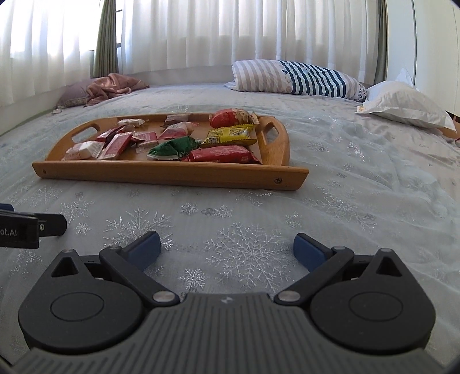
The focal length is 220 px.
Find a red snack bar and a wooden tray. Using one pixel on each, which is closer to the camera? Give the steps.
Red snack bar: pixel (226, 153), depth ≈ 24.3 cm
Wooden tray: pixel (133, 168), depth ≈ 21.5 cm
Compare the depths: 21.5 < 24.3
Answer: wooden tray
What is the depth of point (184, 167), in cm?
21.2
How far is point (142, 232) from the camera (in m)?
0.16
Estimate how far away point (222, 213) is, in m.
0.18
